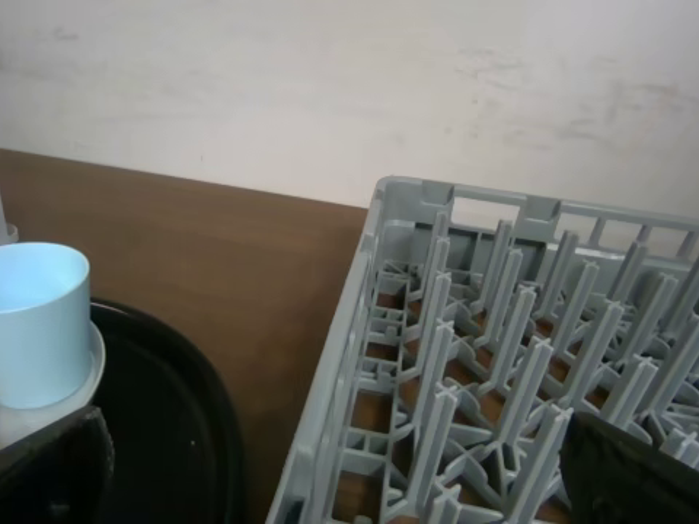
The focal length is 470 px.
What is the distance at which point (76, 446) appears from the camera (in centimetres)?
8.1

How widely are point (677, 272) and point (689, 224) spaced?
0.04 m

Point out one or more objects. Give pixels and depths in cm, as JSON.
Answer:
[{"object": "blue cup", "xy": [16, 320], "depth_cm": 23.8}]

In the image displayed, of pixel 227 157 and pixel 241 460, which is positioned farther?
pixel 227 157

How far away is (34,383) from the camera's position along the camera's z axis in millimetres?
264

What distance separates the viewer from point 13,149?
0.71m

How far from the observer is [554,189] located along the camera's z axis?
578 millimetres

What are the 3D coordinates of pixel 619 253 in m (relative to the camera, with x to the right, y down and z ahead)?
(0.251, -0.008, 0.445)

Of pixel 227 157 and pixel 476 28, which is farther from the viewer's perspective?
pixel 227 157

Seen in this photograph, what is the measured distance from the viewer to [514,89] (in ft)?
1.75

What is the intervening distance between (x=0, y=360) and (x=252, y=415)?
14.9cm

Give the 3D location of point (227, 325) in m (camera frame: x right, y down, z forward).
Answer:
(-0.102, 0.053, 0.394)

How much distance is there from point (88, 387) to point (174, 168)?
440 mm

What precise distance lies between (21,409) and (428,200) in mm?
357

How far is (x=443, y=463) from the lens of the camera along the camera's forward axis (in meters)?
0.28

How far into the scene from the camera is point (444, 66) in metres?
0.54

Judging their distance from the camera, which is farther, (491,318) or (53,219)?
(53,219)

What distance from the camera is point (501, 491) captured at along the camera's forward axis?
10.34 inches
